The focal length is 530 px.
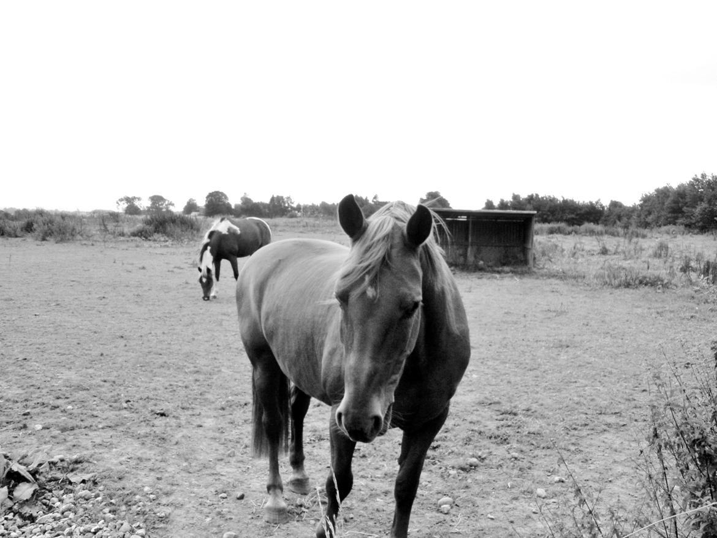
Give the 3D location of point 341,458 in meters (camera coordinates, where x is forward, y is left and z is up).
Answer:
(2.64, 0.08, -0.95)

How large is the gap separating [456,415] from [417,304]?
305cm

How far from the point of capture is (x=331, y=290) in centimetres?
298

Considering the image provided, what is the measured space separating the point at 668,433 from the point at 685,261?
13516mm

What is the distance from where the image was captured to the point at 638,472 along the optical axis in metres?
3.56

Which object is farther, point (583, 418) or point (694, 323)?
point (694, 323)

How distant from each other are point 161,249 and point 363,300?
2266 cm

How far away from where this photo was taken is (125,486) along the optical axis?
3449 millimetres

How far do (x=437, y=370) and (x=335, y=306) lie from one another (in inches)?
27.2

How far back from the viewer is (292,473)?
391cm

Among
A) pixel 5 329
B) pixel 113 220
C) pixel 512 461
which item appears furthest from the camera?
pixel 113 220

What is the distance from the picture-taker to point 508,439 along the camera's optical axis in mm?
4301

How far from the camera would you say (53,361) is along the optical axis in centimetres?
619

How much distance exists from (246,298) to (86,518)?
168 centimetres

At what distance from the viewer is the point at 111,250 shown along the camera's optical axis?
21422 millimetres

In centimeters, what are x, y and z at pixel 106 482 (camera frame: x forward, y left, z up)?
(347, 166, -141)

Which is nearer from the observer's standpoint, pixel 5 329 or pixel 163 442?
pixel 163 442

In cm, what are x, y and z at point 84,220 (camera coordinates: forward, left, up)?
(3055, 1595, 283)

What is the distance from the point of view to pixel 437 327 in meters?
2.52

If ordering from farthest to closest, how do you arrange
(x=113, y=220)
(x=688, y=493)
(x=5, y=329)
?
(x=113, y=220) > (x=5, y=329) > (x=688, y=493)

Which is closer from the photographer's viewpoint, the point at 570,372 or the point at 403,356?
the point at 403,356

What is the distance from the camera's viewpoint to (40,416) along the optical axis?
14.8ft

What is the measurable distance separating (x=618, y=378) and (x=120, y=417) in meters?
5.10
